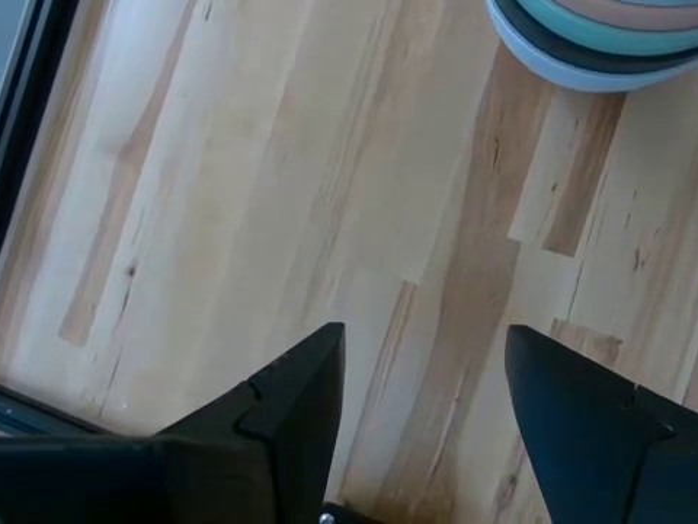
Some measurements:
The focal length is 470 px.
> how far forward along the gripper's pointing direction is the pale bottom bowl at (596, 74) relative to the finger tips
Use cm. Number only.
13.8
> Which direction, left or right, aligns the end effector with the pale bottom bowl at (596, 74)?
right
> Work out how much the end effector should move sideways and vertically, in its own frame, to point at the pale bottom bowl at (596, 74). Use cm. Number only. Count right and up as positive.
8.5, 6.5
